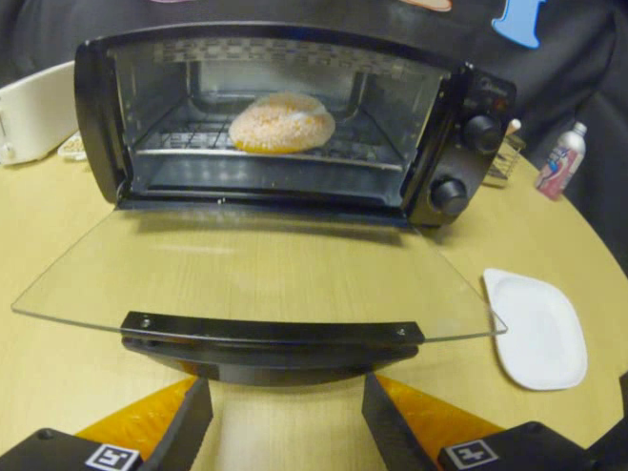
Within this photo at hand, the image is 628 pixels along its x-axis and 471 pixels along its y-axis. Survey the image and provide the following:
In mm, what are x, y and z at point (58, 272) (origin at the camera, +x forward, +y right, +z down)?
(204, -222, 31)

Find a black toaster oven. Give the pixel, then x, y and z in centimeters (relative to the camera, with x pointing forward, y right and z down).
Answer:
(460,161), at (23.4, 12.2, -7.2)

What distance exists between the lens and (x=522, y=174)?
52.1 cm

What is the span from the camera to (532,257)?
319 mm

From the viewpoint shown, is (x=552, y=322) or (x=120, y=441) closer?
(x=120, y=441)

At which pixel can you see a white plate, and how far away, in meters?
[537,331], 0.228 meters

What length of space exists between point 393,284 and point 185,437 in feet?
0.673

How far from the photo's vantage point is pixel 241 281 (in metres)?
0.231

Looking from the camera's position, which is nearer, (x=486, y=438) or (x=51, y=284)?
(x=486, y=438)

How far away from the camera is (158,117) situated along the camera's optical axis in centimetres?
25.9

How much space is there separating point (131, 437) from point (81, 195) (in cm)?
31.8

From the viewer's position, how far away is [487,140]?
0.203m

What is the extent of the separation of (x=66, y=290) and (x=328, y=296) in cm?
21.7

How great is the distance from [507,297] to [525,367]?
0.263ft

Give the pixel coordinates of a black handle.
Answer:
[271,336]

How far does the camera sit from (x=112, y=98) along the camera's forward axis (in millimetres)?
172

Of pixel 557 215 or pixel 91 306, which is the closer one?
pixel 91 306

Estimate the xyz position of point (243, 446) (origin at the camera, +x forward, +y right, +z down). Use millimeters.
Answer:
(138, -39, 140)

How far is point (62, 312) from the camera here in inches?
6.99

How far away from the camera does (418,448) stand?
72mm
